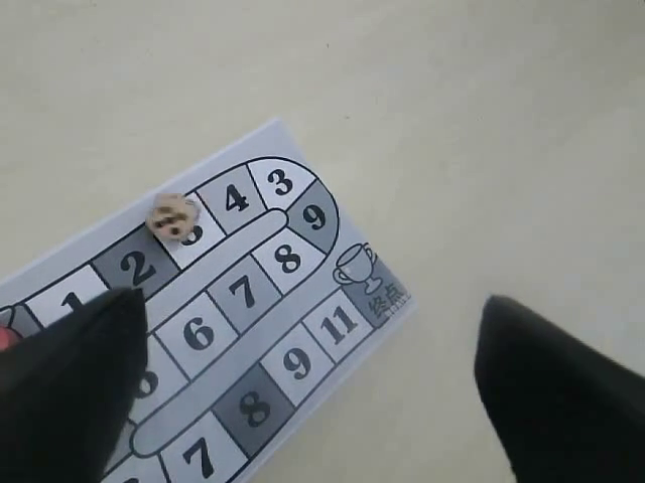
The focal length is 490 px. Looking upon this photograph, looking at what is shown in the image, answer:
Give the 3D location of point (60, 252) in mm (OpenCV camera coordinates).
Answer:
(-180, 23, 347)

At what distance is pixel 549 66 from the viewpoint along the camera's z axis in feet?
1.943

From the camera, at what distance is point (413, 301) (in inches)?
17.12

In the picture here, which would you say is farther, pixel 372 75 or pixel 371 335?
pixel 372 75

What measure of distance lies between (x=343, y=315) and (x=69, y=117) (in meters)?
0.262

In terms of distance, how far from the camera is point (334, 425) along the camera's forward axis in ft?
1.247

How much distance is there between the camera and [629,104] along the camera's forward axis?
2.059ft

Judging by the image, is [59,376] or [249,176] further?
[249,176]

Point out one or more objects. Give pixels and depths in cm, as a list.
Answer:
- die [172,216]: 37.6 cm

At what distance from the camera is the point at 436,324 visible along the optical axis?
0.105 m

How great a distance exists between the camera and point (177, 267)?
14.66 inches

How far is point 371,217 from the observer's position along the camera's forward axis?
1.462ft

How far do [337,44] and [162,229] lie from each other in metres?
0.251

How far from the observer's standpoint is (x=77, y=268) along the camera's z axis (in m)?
0.348

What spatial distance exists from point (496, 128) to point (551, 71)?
0.129 meters

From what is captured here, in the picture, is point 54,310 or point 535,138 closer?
point 54,310

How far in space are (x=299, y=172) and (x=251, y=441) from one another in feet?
0.707

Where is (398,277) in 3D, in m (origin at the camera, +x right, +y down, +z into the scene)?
(0.069, 0.052, 0.438)
